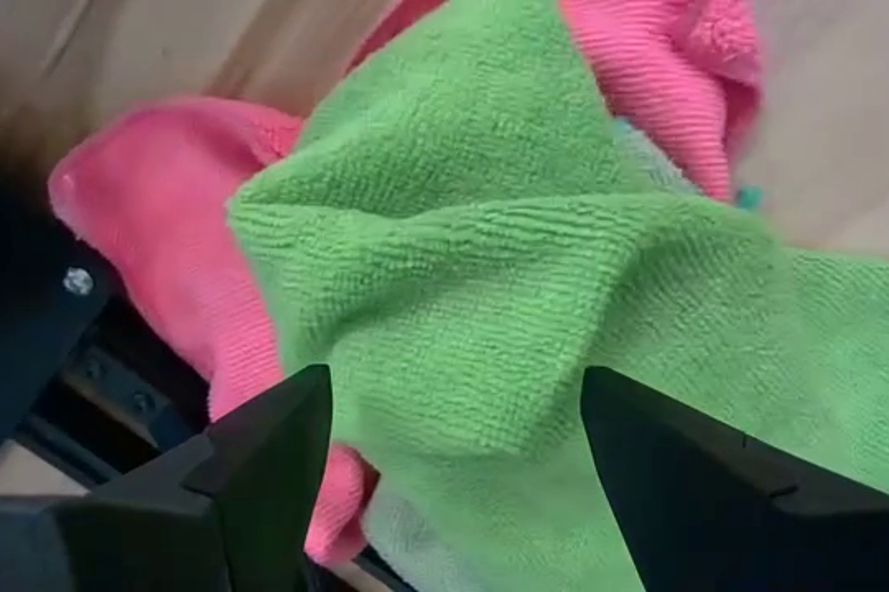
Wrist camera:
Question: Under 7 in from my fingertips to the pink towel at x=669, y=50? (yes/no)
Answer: yes

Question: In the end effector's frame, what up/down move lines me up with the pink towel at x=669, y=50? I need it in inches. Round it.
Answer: up by 3 in

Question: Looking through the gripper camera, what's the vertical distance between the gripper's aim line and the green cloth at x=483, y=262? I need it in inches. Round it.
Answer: up by 1 in

